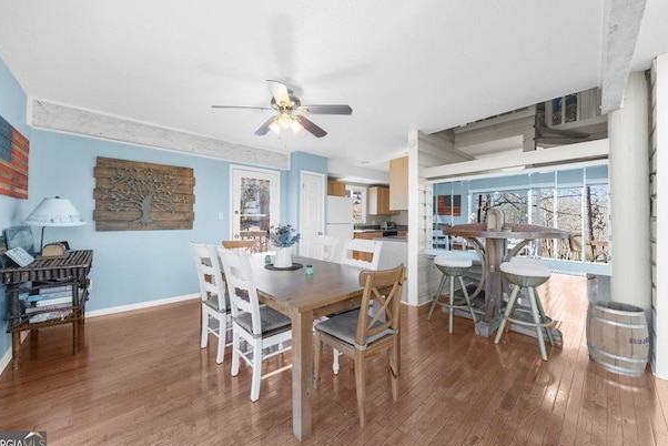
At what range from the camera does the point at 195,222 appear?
13.6 ft

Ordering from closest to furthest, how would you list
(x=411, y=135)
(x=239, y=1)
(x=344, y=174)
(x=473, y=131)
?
(x=239, y=1), (x=411, y=135), (x=473, y=131), (x=344, y=174)

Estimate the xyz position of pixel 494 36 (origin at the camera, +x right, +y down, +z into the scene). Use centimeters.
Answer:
(112, -131, 185)

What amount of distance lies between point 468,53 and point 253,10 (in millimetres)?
1607

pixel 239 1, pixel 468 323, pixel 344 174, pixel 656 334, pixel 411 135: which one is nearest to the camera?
pixel 239 1

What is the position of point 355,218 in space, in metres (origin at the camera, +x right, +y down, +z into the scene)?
(0.60, -0.15, 7.52)

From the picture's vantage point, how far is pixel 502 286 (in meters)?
3.29

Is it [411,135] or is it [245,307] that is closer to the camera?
[245,307]

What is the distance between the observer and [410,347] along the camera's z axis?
2.61 m

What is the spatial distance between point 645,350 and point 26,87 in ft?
19.5

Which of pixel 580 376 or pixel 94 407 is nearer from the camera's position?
pixel 94 407

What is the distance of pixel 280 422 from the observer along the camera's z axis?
1.66m

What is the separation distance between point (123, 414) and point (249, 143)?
3828 millimetres

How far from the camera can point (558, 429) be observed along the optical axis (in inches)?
63.2

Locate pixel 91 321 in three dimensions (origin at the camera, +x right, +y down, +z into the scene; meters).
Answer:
(-2.91, 1.17, 3.18)

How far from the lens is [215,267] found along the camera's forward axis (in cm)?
218

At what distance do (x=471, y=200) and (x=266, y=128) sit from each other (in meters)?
2.91

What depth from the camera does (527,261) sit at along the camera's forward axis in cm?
306

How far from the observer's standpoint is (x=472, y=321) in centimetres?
323

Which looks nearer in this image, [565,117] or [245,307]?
[245,307]

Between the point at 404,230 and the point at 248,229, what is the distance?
5.06m

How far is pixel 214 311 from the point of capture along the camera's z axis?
2.36 m

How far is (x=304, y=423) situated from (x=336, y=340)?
48 cm
